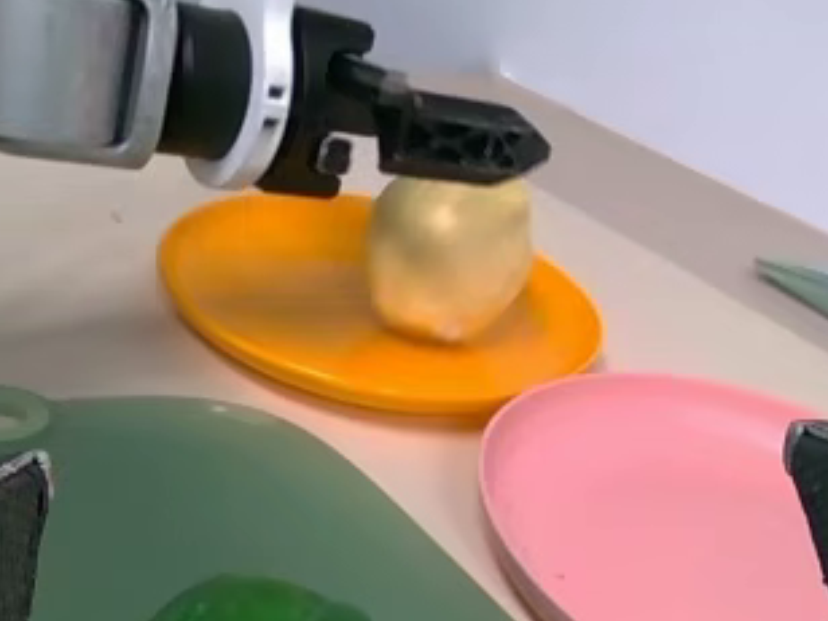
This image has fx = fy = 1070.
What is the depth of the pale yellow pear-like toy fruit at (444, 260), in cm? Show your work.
Real size ≈ 7.1 cm
Endpoints: (366, 260), (533, 260)
Apparent size = 533 − 366 = 167 px
Depth = focal length × real size ÷ apparent size = 1070 × 7.1 ÷ 167 = 45.5 cm
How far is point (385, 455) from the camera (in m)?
0.385
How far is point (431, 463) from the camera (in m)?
0.386
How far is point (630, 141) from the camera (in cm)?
82.6
